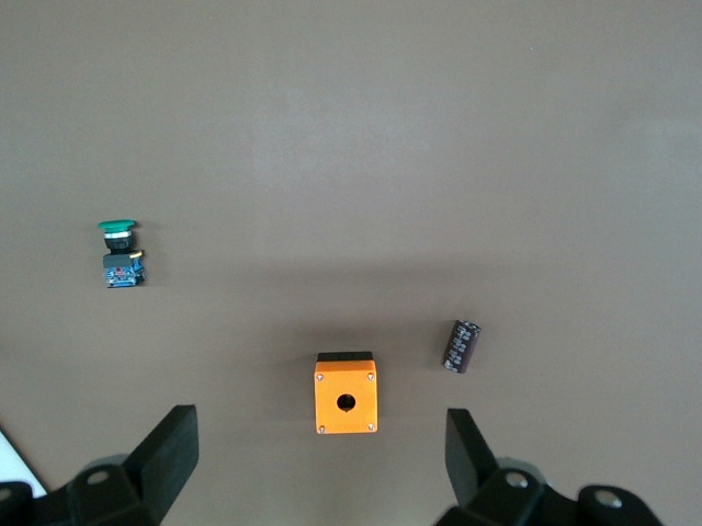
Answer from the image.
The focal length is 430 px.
Find the true width of the dark cylinder. (Unit: cm) Leave out the unit. -> 3.3
How much length does the dark cylinder have? (Unit: cm) Leave out the unit. -> 6.6
Let me check the distance from the dark cylinder at (463, 345) to the green-capped button at (122, 254). (Unit: cm) Leave out the unit. -> 42.4
